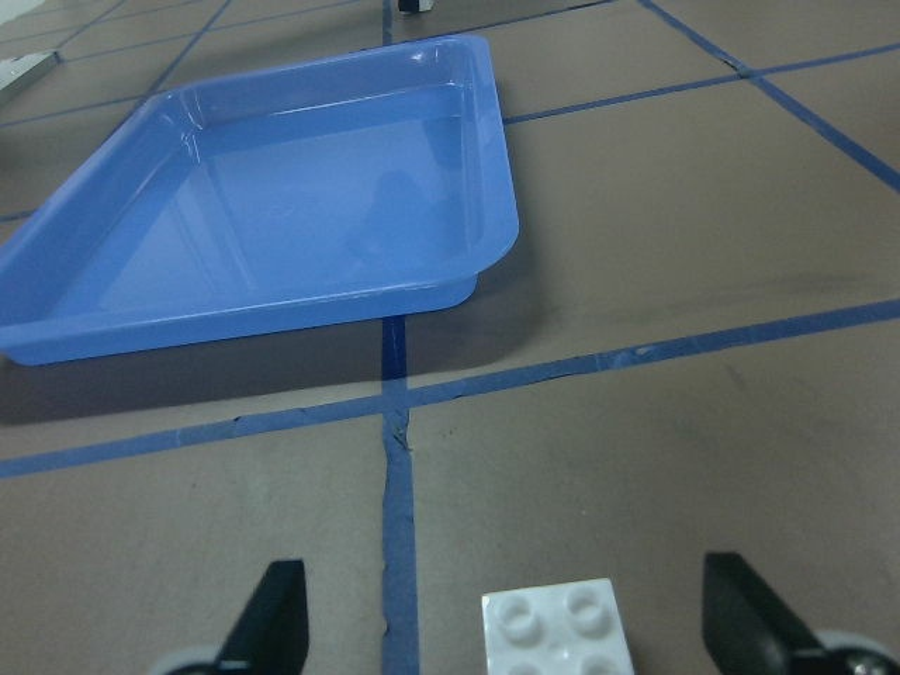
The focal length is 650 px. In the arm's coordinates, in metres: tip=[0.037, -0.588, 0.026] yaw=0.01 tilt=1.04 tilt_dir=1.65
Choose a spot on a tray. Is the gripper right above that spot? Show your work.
Tray: pixel (332, 190)
Spot straight below the gripper: (502, 582)
Error right in the image ≈ -0.085 m
Error up in the image ≈ 0.280 m
Image right, in the arm's axes = (cos(yaw), sin(yaw)) = (cos(0.01), sin(0.01)) = (1.000, 0.010)
Image up, in the arm's axes = (-sin(yaw), cos(yaw)) = (-0.010, 1.000)
Move = error right × image right + error up × image up = -0.085 × (1.000, 0.010) + 0.280 × (-0.010, 1.000) = (-0.088, 0.279) m
Target = tip + move = (0.037, -0.588) + (-0.088, 0.279) = (-0.051, -0.309) m
Distance to move = √((-0.088)² + 0.279²) = 0.293 m
Lined up (within 0.02 m)? 0.293 ≥ 0.02, so no
